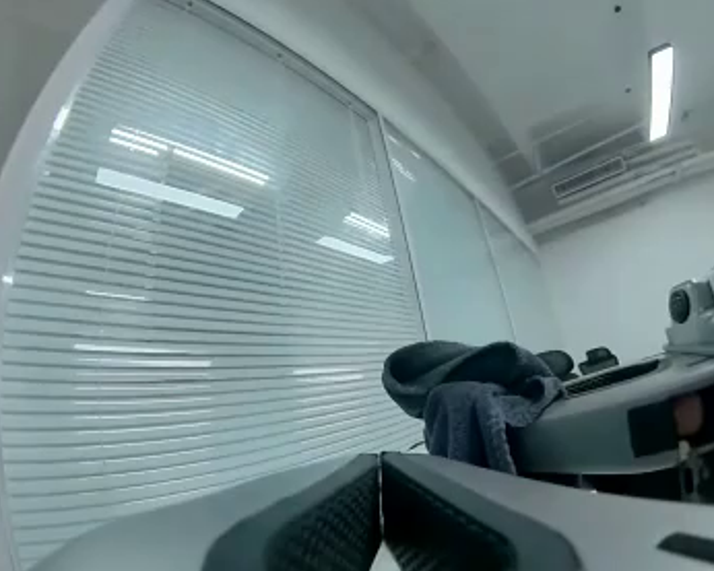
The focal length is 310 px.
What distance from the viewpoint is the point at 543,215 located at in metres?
2.90

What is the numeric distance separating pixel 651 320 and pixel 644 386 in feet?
12.07

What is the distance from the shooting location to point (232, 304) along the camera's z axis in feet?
1.92

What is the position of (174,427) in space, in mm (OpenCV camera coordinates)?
(-298, 229, 440)

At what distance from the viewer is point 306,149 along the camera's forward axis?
0.86 meters

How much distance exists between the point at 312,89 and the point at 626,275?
10.971 feet

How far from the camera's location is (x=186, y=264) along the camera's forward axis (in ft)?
1.77

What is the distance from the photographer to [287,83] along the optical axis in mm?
886

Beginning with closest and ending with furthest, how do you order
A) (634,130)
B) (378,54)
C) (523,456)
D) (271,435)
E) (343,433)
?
(523,456)
(271,435)
(343,433)
(378,54)
(634,130)

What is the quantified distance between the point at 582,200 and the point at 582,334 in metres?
1.39

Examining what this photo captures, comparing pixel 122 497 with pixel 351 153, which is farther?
pixel 351 153

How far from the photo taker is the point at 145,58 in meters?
0.55

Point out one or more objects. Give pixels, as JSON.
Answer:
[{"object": "cloth", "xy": [481, 392]}]

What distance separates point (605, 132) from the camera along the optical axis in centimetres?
231.5

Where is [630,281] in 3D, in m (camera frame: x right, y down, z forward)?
(2.773, -0.057, 2.532)

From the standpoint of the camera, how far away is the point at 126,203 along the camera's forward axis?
478mm

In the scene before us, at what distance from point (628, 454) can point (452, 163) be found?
1.82 m

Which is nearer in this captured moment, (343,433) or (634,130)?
(343,433)
